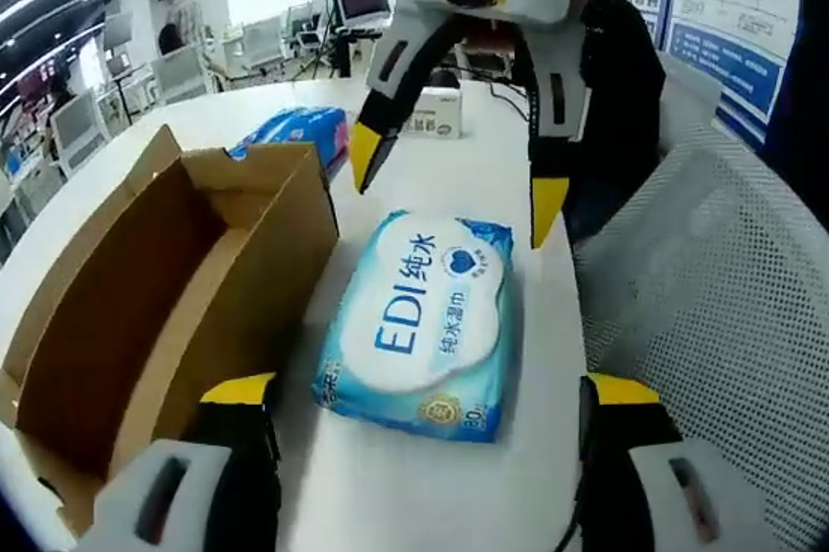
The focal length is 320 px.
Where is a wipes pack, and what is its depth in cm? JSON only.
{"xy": [414, 360], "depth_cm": 13.3}
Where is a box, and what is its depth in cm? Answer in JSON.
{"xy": [176, 292], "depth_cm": 21.7}
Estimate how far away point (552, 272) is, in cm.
24.4
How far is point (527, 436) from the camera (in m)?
0.15
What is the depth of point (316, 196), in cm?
21.7
